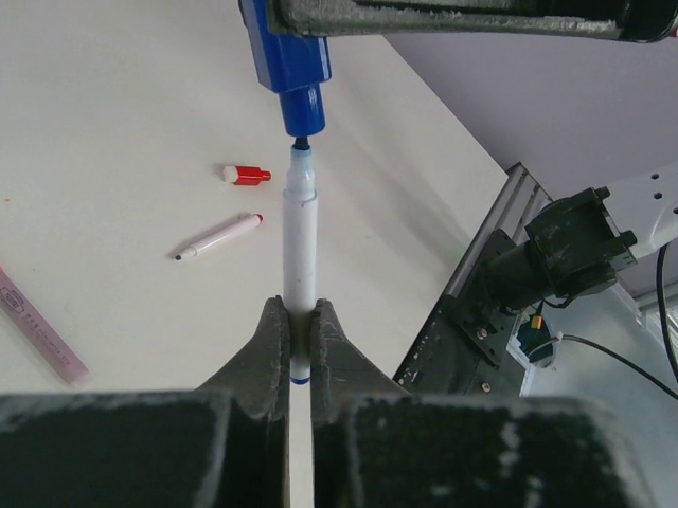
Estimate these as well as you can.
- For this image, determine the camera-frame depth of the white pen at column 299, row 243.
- roughly 0.113 m
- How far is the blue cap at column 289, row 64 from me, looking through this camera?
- roughly 0.088 m
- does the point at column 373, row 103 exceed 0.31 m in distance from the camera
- yep
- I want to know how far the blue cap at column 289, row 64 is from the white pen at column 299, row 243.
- roughly 0.042 m
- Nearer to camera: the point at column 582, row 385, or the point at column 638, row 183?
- the point at column 638, row 183
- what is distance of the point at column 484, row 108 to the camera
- roughly 0.743 m
